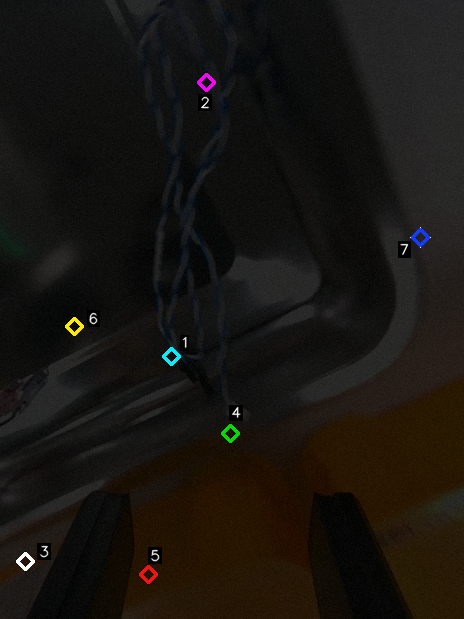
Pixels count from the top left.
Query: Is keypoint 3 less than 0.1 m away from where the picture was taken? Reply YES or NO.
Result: NO
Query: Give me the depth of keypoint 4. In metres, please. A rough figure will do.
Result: 0.16 m
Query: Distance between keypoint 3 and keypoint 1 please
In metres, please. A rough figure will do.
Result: 0.15 m
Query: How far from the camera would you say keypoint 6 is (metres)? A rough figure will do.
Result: 0.17 m
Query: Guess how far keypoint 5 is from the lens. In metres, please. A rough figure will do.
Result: 0.16 m
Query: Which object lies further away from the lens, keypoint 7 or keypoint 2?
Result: keypoint 7
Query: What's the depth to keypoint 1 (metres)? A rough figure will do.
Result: 0.18 m
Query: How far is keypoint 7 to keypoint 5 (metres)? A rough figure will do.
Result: 0.18 m
